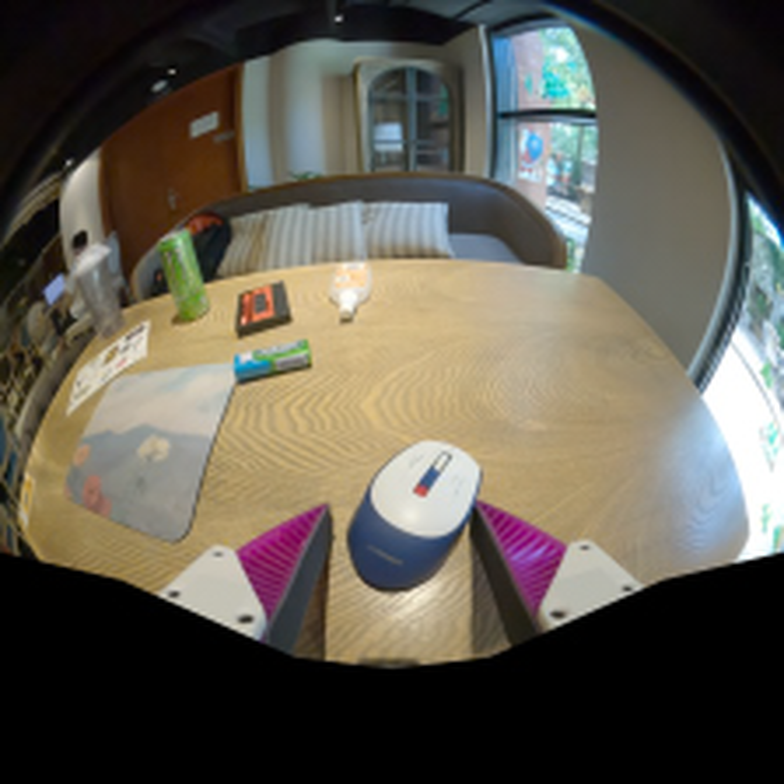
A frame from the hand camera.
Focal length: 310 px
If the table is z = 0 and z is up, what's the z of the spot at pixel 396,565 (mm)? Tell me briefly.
It's 42 mm up.
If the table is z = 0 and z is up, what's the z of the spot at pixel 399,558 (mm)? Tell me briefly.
It's 46 mm up.
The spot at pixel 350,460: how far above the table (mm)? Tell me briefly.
Its height is 0 mm.
